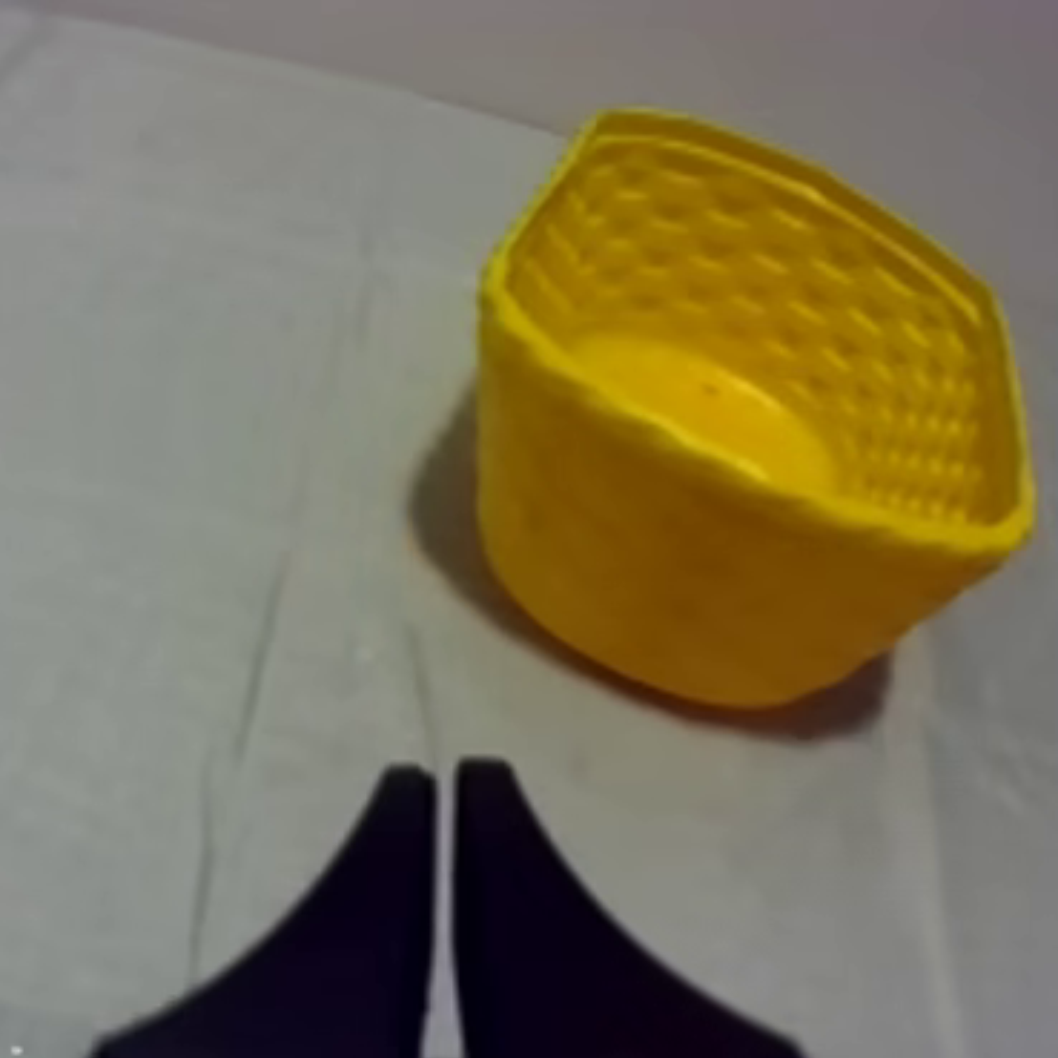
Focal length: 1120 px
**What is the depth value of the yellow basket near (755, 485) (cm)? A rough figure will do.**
The depth is 27 cm.

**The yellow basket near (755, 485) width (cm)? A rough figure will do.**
Looks like 16 cm.

